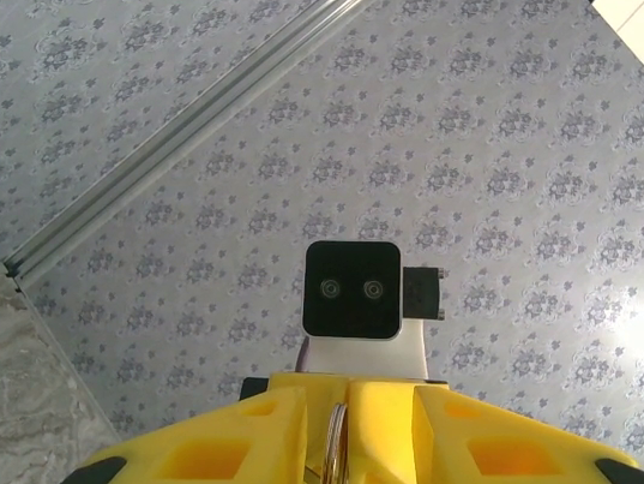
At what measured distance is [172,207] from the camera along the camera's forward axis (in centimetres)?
77.2

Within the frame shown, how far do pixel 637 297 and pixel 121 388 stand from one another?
0.806m

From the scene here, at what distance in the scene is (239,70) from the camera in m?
0.715

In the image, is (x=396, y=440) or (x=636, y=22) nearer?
(x=396, y=440)

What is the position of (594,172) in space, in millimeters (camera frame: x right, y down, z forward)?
(388, -99, 642)

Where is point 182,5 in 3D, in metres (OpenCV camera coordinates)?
(-0.158, -0.269, 0.538)

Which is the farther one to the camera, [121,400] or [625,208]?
[121,400]

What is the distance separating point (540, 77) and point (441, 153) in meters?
0.177

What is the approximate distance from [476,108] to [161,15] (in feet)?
1.430

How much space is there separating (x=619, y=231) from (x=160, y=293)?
0.704 meters

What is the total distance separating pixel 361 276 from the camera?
198mm

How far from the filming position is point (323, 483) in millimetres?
101

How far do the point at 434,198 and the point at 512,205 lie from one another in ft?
0.370

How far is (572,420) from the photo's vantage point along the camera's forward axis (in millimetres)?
655

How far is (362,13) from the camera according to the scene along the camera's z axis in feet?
2.318

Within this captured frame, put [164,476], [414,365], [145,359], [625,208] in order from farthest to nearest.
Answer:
[145,359] → [625,208] → [414,365] → [164,476]

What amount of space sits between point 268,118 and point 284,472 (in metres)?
0.709

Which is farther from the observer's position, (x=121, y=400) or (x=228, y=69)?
(x=121, y=400)

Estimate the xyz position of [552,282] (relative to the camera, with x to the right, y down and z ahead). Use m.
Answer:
(0.332, 0.059, 0.658)

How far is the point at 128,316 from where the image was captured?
31.12 inches

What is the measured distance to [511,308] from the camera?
0.670 m

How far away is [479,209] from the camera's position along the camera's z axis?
2.222ft

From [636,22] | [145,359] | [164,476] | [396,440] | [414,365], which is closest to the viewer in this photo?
[164,476]
